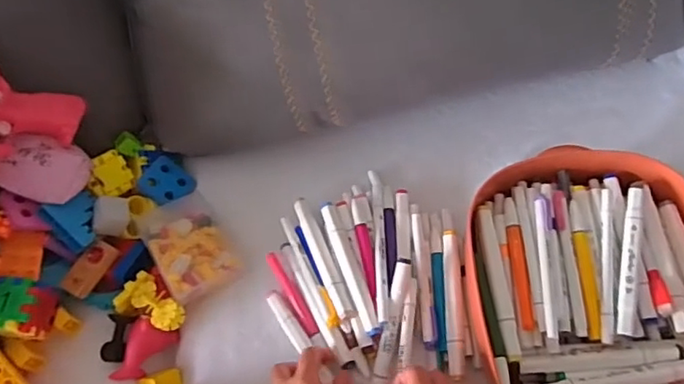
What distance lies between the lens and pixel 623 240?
0.534 meters

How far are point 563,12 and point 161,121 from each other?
45.4 cm

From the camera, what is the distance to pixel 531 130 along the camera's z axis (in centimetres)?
67.4

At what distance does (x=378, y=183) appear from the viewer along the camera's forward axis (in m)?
0.659

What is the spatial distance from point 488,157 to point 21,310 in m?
0.501

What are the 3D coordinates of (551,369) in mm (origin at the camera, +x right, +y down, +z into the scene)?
(189, 160, 520)

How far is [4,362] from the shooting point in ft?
1.896

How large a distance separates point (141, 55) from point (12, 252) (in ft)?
0.811

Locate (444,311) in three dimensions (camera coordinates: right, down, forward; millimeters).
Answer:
(102, 119, 578)

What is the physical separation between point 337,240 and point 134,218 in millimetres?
228

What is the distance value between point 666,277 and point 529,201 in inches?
5.51

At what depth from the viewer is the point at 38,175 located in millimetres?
607

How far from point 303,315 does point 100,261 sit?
0.220 m

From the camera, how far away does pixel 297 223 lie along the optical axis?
0.649 meters

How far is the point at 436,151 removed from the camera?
2.223ft

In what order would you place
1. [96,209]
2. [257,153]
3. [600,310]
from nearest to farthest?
[600,310]
[96,209]
[257,153]

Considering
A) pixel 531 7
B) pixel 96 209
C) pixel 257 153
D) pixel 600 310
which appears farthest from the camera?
pixel 257 153

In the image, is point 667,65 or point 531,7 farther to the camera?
point 667,65

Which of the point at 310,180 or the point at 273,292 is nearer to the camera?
the point at 273,292

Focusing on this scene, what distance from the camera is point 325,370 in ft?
1.892

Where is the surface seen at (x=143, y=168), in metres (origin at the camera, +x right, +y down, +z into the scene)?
(-0.229, -0.027, 0.689)

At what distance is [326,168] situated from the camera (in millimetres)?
686

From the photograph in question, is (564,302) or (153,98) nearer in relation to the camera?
(564,302)
